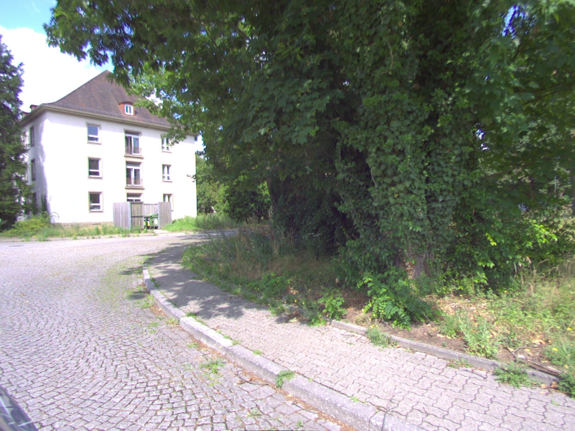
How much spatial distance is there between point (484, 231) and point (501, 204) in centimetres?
103

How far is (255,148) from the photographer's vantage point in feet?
33.7

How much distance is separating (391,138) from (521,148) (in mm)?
3496

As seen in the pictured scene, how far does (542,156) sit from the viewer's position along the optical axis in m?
5.79

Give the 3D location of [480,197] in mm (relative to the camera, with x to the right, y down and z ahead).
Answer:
(2955, -273, 5551)

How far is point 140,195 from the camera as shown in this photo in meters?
41.3

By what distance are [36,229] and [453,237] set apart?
34461 millimetres

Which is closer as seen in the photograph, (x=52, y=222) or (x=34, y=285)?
(x=34, y=285)

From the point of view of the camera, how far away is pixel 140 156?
41295mm

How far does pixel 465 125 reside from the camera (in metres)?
4.82

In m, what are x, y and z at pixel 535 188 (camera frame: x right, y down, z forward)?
(4.54, -0.49, 6.66)

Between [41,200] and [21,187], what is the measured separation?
4923mm

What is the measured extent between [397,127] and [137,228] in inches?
1145

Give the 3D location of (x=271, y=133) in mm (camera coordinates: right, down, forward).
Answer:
(-237, -1177, 5248)

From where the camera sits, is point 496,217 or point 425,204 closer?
point 425,204

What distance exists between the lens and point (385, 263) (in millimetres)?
5034

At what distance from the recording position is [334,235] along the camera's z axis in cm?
972

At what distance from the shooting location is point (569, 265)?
7.09m

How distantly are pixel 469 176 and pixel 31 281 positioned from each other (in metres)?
9.81

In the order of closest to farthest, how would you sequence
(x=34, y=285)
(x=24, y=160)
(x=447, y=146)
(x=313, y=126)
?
(x=313, y=126) < (x=447, y=146) < (x=34, y=285) < (x=24, y=160)

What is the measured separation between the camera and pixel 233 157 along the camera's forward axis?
8.54 meters

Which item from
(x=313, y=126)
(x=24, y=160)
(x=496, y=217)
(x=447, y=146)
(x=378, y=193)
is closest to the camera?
(x=313, y=126)

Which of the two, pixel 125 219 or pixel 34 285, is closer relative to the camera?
pixel 34 285
